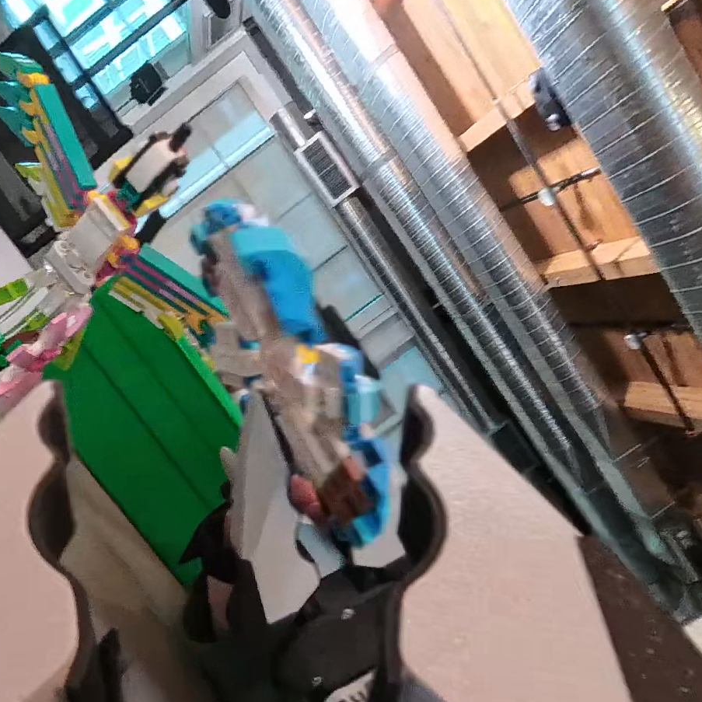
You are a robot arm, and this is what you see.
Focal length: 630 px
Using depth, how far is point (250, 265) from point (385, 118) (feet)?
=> ~17.4 feet.
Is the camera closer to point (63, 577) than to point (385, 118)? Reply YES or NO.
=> YES.
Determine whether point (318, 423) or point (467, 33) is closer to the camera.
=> Point (318, 423).
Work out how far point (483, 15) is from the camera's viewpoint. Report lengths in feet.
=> ~15.3 feet.
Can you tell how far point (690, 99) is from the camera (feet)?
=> ~9.3 feet.
